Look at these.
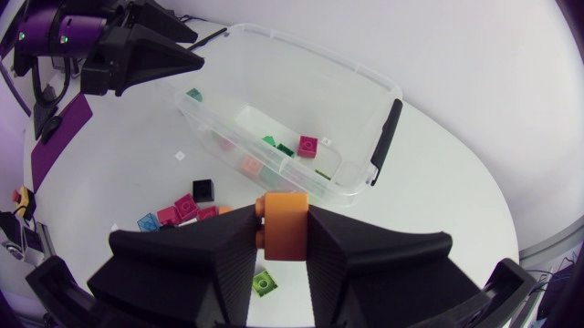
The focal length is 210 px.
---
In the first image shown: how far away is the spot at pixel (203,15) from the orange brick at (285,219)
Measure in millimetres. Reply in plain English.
About 925 millimeters apart.

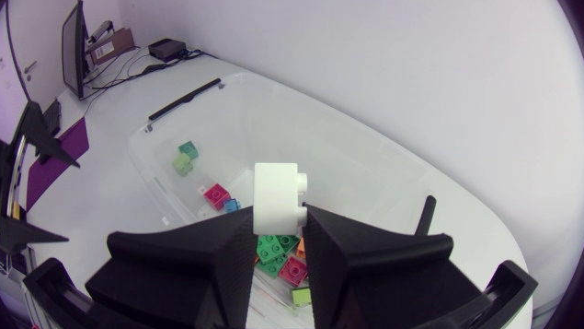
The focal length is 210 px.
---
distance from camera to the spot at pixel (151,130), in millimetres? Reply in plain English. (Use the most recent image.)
About 194 millimeters from the camera.

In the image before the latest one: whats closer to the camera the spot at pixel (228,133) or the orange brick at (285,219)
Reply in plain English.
The orange brick at (285,219), it seems.

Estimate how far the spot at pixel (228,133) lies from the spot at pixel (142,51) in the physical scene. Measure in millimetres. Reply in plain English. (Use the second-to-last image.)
About 106 millimeters.

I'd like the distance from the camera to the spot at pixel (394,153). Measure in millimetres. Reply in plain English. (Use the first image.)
It's roughly 394 millimeters from the lens.

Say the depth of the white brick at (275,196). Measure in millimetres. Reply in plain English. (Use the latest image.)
The white brick at (275,196) sits about 94 millimeters away.

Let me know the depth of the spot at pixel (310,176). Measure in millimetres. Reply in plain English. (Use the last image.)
I'd say 289 millimeters.

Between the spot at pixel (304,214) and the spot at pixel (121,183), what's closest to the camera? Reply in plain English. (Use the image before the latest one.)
Pretty sure it's the spot at pixel (304,214).

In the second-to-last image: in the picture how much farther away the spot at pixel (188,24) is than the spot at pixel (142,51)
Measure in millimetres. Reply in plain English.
564 millimeters farther.

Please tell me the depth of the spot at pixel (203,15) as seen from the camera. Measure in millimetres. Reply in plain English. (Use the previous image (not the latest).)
Somewhere near 689 millimeters.

